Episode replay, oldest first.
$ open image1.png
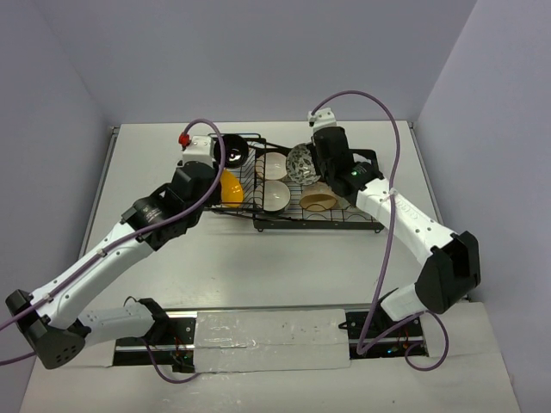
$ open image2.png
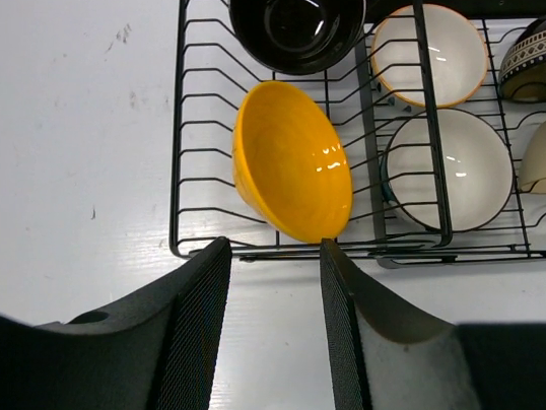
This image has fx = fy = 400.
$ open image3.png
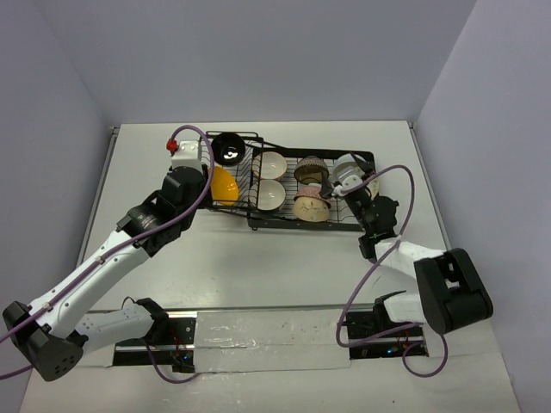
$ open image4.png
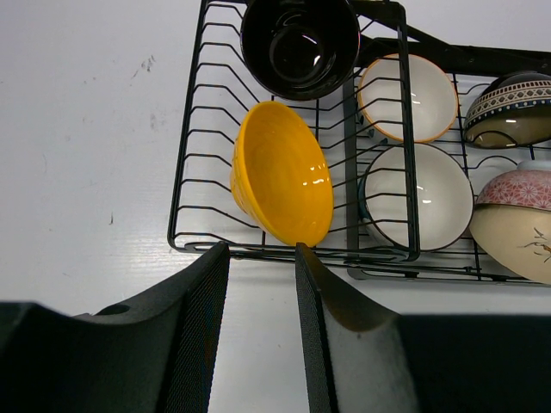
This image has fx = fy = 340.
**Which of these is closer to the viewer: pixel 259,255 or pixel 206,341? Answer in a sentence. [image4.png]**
Of pixel 259,255 and pixel 206,341, the lower depth value goes to pixel 206,341.

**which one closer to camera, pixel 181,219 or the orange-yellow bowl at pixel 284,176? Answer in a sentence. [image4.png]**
Looking at pixel 181,219 and the orange-yellow bowl at pixel 284,176, the camera sits closer to the orange-yellow bowl at pixel 284,176.

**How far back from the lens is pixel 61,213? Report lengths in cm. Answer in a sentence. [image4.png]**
Pixel 61,213 appears at a camera distance of 39.9 cm.

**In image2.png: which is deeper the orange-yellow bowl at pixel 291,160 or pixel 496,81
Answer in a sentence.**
Ranking the orange-yellow bowl at pixel 291,160 and pixel 496,81 by depth, the farther comes out as pixel 496,81.

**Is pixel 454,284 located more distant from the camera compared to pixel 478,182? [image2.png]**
Yes.

